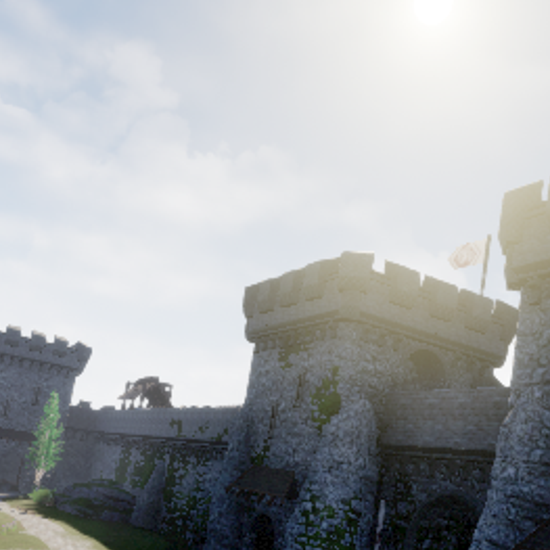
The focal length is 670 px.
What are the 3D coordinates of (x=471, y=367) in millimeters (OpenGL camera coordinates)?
(10422, -5077, -35061)

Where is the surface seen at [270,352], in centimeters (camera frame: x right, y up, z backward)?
(-23, -464, -3788)

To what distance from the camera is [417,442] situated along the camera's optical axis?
29.2 metres

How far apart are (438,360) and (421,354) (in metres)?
0.95

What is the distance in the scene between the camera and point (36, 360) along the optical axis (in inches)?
2857

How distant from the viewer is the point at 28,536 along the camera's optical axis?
37.1 m

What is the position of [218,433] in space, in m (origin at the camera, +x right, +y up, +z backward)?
(-4.07, -11.67, -46.96)

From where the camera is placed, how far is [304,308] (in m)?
35.0

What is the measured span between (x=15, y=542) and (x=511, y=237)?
29.0m

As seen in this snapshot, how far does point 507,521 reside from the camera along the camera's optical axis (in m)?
19.6

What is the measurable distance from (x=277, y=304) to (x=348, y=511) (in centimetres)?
1313

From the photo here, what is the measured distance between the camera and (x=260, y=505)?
33950 mm

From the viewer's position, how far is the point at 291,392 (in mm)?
34551

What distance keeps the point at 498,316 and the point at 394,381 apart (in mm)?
7784

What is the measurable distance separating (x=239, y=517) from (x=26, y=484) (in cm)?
4379

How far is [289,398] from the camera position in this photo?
3456 cm

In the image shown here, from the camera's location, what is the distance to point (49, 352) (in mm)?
73387
